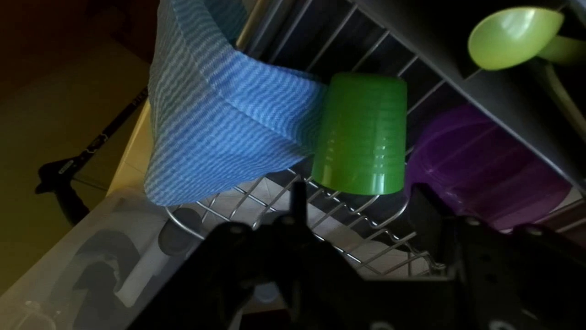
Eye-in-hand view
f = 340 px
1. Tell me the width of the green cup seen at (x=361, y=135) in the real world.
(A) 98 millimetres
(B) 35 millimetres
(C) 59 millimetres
C
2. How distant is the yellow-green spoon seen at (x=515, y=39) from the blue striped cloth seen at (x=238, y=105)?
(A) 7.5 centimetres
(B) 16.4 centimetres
B
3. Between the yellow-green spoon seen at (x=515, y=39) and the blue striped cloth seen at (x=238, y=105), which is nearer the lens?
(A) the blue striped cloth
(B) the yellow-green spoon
B
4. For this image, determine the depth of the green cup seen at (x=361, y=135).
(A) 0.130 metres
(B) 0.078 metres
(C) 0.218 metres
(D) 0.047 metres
C
